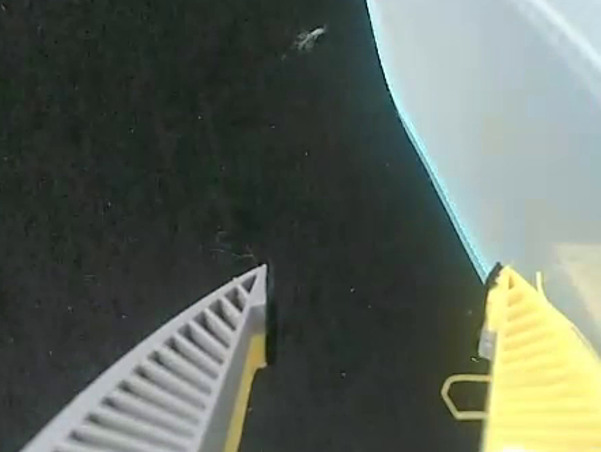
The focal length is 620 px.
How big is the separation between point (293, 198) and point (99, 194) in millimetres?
84

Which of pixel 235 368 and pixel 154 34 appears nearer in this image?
pixel 235 368

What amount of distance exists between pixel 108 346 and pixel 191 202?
0.228 ft

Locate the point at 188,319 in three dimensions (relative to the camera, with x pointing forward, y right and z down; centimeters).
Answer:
(11.2, -2.0, 1.6)

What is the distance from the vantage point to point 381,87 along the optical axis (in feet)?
0.878

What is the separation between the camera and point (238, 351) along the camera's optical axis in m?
0.109

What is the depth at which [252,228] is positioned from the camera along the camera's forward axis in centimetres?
26.8

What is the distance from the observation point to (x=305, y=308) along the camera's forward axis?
0.264m

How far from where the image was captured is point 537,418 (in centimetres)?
8.8

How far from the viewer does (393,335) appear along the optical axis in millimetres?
261

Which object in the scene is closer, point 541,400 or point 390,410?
point 541,400

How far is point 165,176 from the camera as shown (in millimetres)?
274

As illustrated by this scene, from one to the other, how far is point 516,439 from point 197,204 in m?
0.204

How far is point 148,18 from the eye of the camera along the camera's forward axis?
0.917ft

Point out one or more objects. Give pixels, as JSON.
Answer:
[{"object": "pouch", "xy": [555, 104]}]

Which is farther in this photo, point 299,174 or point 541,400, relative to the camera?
point 299,174

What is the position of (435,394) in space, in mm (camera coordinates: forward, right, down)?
(258, 56, 69)

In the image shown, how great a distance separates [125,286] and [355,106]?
0.126 m
